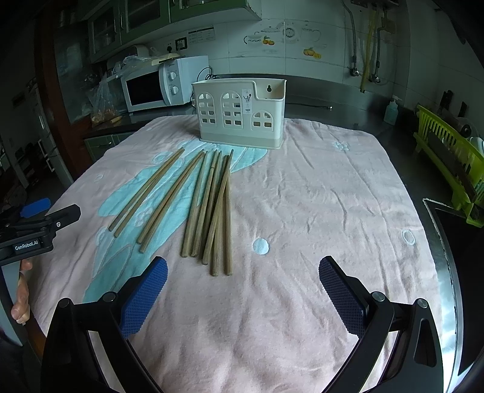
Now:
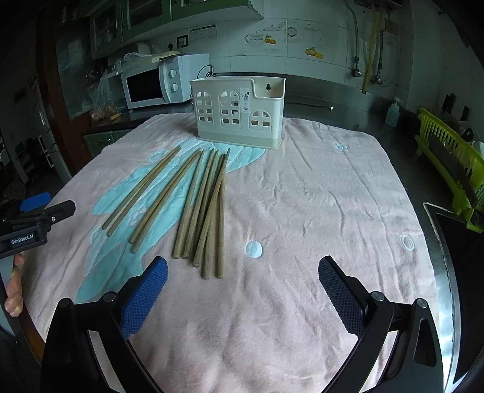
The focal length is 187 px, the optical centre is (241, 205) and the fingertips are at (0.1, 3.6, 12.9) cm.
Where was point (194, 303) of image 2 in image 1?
[204, 299]
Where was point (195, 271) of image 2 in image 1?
[204, 268]
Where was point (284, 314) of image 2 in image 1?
[292, 308]
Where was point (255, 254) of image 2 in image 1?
[262, 250]
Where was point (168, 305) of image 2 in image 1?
[178, 303]
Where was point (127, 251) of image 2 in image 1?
[135, 251]
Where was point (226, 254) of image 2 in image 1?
[234, 252]
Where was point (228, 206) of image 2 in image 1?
[234, 205]
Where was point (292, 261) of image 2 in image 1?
[298, 257]
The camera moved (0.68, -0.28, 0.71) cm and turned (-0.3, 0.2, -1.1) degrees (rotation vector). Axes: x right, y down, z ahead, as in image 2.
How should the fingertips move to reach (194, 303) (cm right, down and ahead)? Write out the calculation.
In image 1: (204, 299)
Lens distortion: too large to triangulate
Depth by eye: about 16.0 cm
Right of the camera: about -4.6 cm
Down from the camera: about 9.5 cm
From the fingertips = (right, down, depth) - fingertips = (-4.6, 9.5, 16.0) - (0.1, 3.6, 12.9) = (-4.7, 5.9, 3.1) cm
If I closed now, would that point be between the fingertips? no
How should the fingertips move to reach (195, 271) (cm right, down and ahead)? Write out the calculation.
In image 1: (204, 268)
Lens distortion: small
With the camera's turn undone = (204, 268) rotated by (0.3, -0.2, 1.1) degrees = (202, 266)
Shift in x = 202 - 195 = 7 px, too small to triangulate
Depth by eye: about 18.6 cm
Right of the camera: about -4.8 cm
Down from the camera: about 7.0 cm
From the fingertips = (right, down, depth) - fingertips = (-4.8, 7.0, 18.6) - (0.1, 3.6, 12.9) = (-4.9, 3.4, 5.7) cm
If I closed now, would that point be between the fingertips? no
